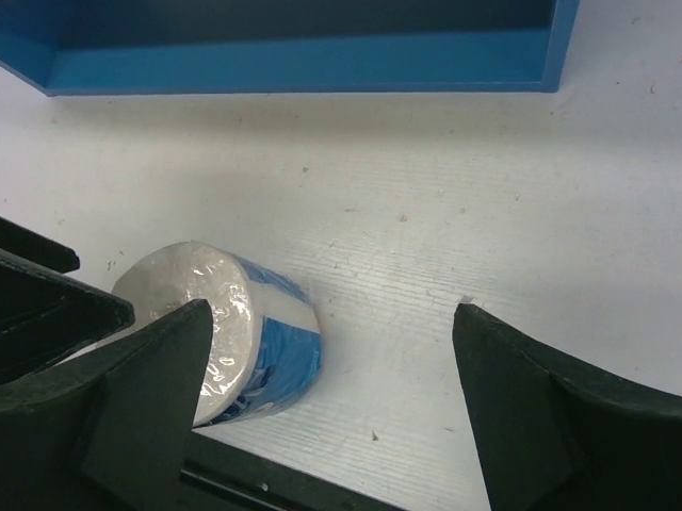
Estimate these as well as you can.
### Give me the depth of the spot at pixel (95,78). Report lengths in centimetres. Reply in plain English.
In camera coordinates, the spot at pixel (95,78) has a depth of 47.1 centimetres.

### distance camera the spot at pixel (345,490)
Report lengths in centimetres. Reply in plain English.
From the viewpoint of this photo, the spot at pixel (345,490) is 31.3 centimetres away.

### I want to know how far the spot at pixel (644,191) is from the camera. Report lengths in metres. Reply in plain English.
The spot at pixel (644,191) lies at roughly 0.302 metres from the camera.

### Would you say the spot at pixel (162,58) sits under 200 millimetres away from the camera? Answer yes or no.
No.

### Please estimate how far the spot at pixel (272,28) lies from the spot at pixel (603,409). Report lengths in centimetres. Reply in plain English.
Between the spot at pixel (272,28) and the spot at pixel (603,409), the distance is 43.3 centimetres.

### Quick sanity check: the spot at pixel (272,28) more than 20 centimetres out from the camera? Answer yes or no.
Yes.

